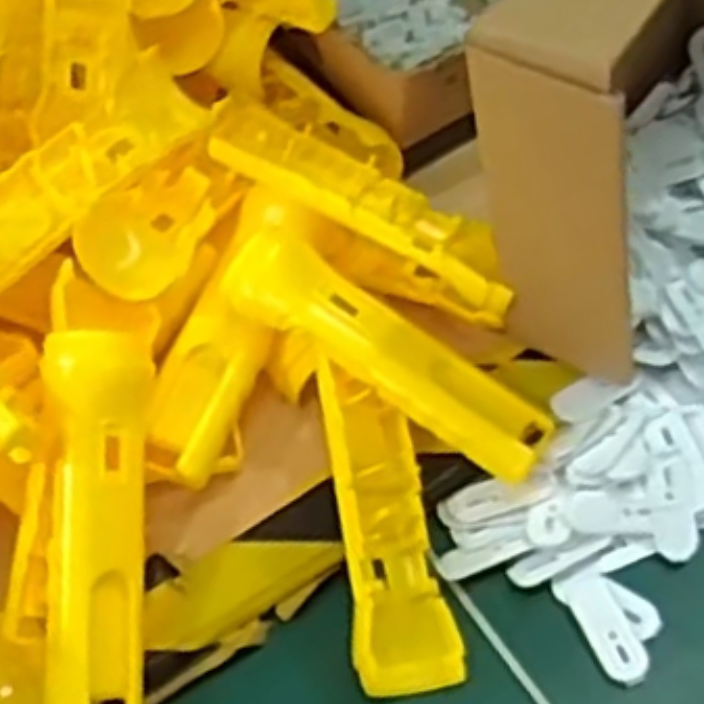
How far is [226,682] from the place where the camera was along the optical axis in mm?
530

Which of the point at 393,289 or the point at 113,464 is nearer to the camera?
the point at 113,464

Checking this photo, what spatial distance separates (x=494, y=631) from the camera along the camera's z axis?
531 mm

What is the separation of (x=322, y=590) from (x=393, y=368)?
0.340ft

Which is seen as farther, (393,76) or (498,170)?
(393,76)

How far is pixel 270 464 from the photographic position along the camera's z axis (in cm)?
57.1

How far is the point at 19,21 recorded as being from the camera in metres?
0.65

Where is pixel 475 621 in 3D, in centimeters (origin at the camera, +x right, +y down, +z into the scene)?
(5.5, 11.9, 53.4)

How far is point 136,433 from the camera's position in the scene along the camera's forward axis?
52.6 centimetres

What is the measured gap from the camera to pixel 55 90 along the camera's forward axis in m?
0.59

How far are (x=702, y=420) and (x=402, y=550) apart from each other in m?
0.15

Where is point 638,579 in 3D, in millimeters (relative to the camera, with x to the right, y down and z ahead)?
(127, 101, 533)

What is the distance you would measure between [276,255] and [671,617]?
23.6cm

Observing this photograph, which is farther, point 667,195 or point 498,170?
point 667,195

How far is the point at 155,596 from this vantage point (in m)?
0.54

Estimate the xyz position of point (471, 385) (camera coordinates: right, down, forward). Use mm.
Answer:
(54, 15, 548)

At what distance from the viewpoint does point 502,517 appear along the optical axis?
54.8 centimetres

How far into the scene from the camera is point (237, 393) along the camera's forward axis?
558 mm

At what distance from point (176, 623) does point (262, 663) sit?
0.136ft

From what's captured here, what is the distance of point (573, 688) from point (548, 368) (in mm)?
151
